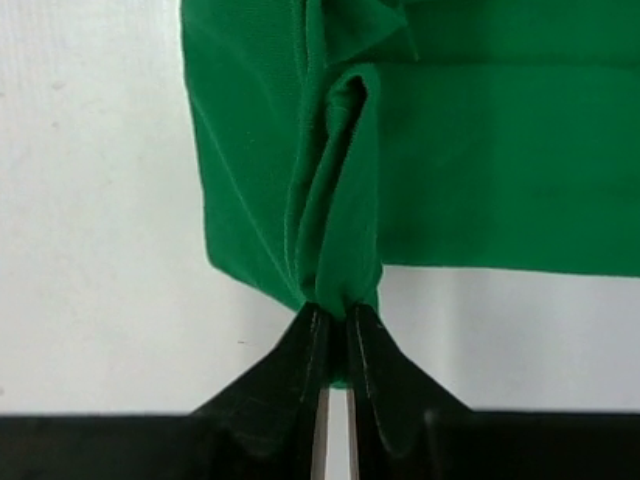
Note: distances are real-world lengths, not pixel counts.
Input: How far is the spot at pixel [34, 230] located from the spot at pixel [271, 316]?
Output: ~4.6 inches.
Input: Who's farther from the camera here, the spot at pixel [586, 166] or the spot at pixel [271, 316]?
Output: The spot at pixel [271, 316].
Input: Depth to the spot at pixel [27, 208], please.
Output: ~11.1 inches.
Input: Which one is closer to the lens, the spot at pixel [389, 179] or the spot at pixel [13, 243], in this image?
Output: The spot at pixel [389, 179].
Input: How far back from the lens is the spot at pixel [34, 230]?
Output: ~11.2 inches.
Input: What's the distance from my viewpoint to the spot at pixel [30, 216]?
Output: ~11.2 inches.
